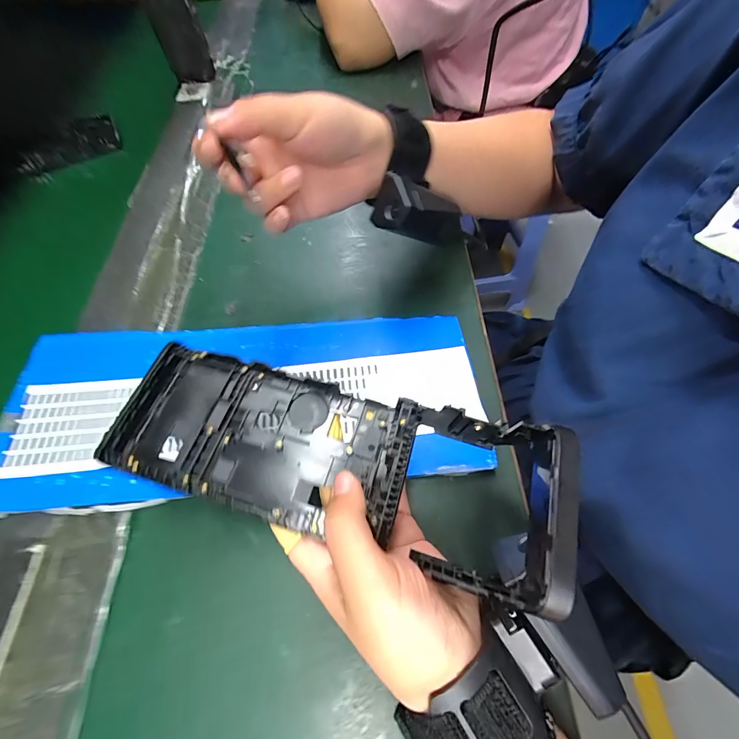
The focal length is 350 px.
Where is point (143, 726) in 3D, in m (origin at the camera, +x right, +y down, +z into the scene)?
(-0.114, 0.180, 0.176)

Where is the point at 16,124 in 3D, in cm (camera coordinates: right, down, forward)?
(-45.6, -31.6, 45.3)

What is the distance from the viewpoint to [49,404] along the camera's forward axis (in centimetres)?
24.8

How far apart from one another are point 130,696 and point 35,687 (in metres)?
0.050

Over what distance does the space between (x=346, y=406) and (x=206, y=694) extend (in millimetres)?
165

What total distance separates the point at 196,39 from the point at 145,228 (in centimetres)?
29.3

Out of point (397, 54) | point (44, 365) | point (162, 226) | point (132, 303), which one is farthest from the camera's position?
point (397, 54)

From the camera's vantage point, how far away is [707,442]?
15.4 centimetres

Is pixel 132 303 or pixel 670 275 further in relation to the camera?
pixel 132 303

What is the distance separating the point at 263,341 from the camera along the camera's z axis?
0.280 m

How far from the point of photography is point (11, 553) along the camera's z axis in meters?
0.212

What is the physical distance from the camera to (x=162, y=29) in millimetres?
428

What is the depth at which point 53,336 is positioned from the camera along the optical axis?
275 millimetres

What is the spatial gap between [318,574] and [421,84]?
2.004 feet

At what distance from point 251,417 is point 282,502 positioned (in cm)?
4.9

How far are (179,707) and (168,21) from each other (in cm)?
65.1

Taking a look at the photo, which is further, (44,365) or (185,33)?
(185,33)

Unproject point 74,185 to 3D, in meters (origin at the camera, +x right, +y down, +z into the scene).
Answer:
(-0.383, -0.239, 0.455)

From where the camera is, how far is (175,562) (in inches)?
8.23

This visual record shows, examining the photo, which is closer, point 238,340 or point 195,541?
point 195,541

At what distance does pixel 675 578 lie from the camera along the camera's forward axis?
14.9cm

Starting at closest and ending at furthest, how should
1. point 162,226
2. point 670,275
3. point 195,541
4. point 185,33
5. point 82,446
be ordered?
1. point 670,275
2. point 195,541
3. point 82,446
4. point 162,226
5. point 185,33

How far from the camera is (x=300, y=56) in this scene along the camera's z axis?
586 mm
